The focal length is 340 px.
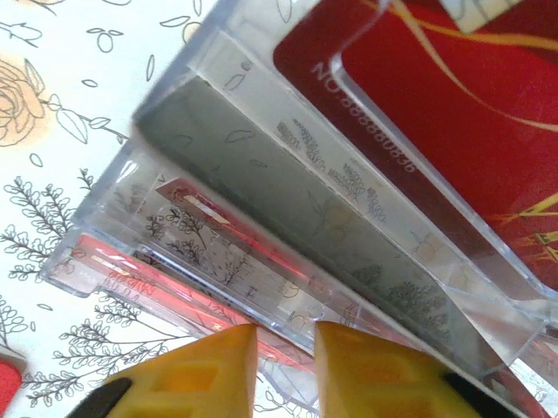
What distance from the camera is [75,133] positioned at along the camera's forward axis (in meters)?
0.109

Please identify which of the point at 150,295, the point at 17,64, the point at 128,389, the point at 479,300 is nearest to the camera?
the point at 128,389

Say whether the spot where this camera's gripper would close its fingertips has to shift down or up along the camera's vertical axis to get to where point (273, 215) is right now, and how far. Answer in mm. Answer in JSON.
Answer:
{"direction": "up", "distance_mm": 33}

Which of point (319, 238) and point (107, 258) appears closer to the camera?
point (107, 258)

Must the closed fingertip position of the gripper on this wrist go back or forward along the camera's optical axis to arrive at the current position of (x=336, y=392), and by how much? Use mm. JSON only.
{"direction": "back", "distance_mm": 30}

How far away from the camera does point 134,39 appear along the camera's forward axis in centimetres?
10.9

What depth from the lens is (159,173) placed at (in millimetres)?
120

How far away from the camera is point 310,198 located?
0.137 metres

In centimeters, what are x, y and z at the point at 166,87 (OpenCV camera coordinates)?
(-3.9, -4.1, 11.4)

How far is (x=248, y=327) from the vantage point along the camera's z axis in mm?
85

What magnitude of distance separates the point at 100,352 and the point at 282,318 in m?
0.072

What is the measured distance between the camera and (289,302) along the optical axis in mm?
146

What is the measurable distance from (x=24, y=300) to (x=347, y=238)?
0.399 feet

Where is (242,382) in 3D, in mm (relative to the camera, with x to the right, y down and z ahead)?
(-8, 35, 68)

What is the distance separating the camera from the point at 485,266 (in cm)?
17.3

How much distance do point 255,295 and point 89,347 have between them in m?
0.065

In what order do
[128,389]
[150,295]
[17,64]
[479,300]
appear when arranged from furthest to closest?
[479,300]
[150,295]
[17,64]
[128,389]

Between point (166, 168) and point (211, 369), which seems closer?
point (211, 369)

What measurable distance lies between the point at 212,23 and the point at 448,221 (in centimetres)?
13.0

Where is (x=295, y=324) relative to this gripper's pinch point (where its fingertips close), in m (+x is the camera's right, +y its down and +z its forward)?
(0.005, 0.015, 0.056)

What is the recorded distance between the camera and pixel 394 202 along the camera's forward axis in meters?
0.151

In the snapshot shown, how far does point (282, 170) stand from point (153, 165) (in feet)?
0.154

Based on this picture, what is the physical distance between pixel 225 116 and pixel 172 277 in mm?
63

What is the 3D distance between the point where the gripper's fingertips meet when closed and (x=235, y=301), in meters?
0.049

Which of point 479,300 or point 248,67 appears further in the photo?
point 479,300

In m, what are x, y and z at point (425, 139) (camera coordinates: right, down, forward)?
(0.058, -0.028, 0.136)

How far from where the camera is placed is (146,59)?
0.111m
